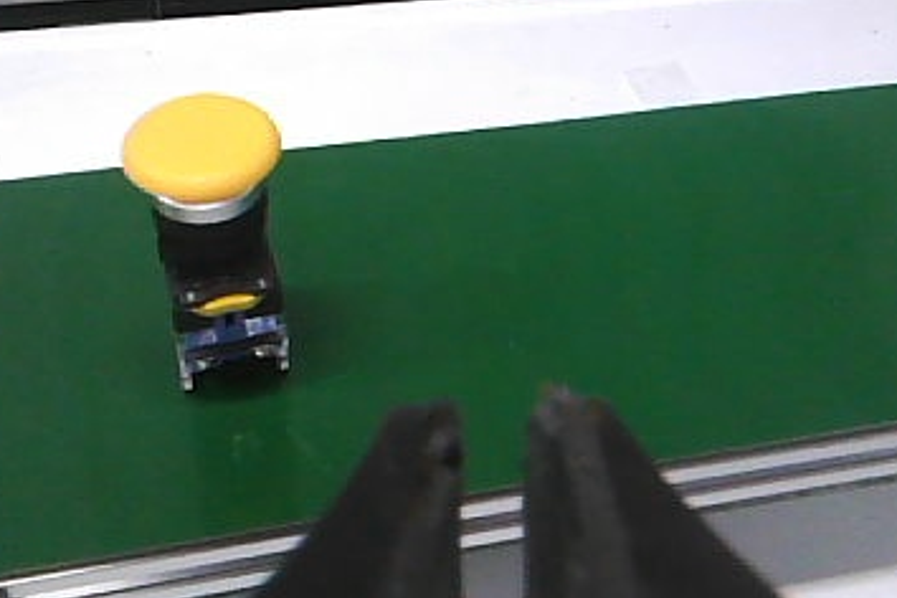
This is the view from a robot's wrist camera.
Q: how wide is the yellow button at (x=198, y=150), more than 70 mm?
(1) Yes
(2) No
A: 2
